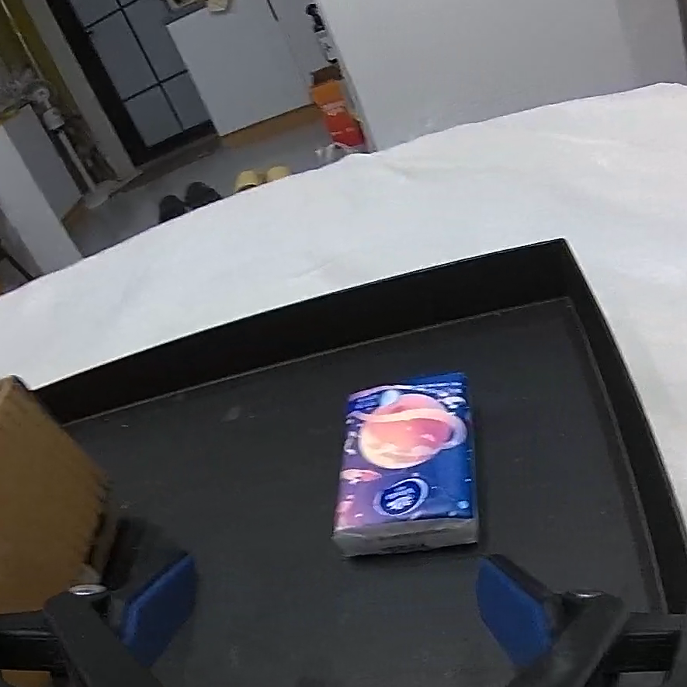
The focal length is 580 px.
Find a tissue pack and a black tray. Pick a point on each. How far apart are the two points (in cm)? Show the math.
Tissue pack: pixel (404, 477), depth ≈ 20.8 cm
Black tray: pixel (622, 375), depth ≈ 19.2 cm
Gap across the image ≈ 8.8 cm
Depth gap = 20.8 − 19.2 = 1.6 cm
Straight-line distance = √(gap across the image² + depth gap²) = √(8.8² + 1.6²) = 8.9 cm
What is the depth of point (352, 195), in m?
0.480
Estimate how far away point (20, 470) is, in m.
0.211
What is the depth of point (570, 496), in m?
0.201
